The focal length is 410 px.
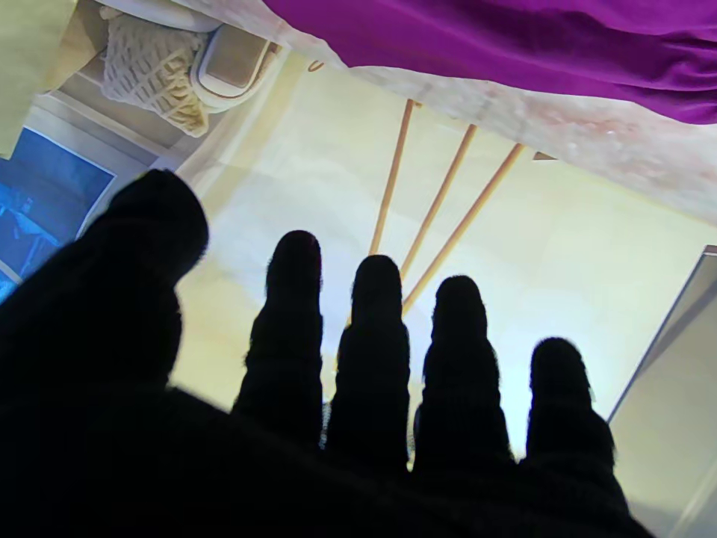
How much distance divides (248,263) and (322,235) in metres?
0.117

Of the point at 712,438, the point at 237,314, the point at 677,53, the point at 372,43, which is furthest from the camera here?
the point at 237,314

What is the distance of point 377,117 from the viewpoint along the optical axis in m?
0.588

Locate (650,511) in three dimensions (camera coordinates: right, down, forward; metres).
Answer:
(0.327, 0.272, 0.459)

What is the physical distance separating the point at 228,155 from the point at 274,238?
0.165 meters

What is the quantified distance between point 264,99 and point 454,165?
32.5cm

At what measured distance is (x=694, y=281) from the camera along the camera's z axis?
0.448m

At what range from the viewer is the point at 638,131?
0.329 metres

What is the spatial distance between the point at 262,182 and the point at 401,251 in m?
0.245

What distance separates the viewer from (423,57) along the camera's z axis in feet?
1.066

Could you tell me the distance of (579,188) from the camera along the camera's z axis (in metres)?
0.489

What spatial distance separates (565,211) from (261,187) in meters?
0.430

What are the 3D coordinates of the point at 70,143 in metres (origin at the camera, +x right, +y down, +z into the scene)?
(-0.438, -0.191, 0.606)

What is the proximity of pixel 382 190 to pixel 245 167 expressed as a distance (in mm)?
227

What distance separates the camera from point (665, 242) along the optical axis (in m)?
0.457

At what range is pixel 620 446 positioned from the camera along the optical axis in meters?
0.472

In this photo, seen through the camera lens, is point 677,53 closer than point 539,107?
Yes

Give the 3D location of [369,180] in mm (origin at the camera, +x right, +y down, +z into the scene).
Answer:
(16, -129, 593)

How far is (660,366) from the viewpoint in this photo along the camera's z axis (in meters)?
0.459

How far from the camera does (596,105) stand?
1.072ft

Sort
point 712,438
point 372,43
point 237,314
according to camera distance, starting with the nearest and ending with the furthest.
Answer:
point 372,43 → point 712,438 → point 237,314

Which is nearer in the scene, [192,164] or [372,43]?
[372,43]

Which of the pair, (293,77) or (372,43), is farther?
(293,77)
